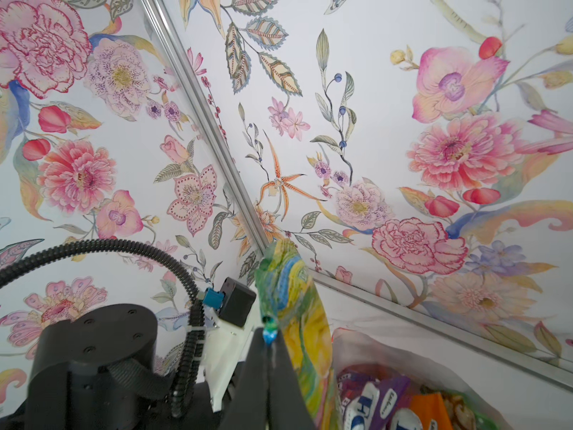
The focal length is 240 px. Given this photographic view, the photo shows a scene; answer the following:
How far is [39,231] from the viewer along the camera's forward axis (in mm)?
397

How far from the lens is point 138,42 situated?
18.27 inches

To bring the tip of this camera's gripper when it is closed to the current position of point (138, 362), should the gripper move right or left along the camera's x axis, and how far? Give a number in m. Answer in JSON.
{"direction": "left", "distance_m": 0.083}

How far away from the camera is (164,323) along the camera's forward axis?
0.61 metres

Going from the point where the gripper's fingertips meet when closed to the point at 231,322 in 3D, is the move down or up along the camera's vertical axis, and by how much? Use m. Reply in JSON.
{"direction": "down", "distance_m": 0.042}

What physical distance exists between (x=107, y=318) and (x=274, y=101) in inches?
16.56

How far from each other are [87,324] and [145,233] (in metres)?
0.43

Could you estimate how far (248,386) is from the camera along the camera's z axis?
0.07 m

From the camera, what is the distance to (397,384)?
10.05 inches

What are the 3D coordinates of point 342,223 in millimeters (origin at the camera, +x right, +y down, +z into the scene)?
(123, 15, 557)

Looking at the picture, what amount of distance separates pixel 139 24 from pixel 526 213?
0.73m

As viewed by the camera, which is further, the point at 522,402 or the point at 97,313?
the point at 522,402

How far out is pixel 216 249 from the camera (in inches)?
27.42

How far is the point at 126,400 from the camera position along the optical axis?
144 mm

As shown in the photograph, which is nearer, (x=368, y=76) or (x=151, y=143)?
(x=368, y=76)

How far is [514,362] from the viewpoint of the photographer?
46.0cm

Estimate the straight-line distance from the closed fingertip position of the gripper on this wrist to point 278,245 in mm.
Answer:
40

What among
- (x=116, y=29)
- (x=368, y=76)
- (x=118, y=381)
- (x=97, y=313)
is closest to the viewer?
(x=118, y=381)

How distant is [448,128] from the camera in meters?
0.34

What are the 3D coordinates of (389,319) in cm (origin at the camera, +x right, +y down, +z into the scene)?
(22.0, 21.1, 55.6)

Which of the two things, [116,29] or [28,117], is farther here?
[116,29]

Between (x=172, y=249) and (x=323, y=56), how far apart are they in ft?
1.70

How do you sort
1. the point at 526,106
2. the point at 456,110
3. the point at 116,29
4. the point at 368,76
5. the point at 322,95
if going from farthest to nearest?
the point at 116,29 > the point at 322,95 > the point at 368,76 > the point at 456,110 > the point at 526,106

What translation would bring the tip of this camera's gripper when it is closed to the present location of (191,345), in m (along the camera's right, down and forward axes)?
(-0.069, 0.054, 0.099)

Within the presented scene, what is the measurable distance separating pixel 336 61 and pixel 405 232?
308 mm

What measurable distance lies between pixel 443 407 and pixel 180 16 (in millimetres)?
692

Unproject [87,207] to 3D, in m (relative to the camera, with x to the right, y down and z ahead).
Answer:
(-0.396, -0.014, 0.445)
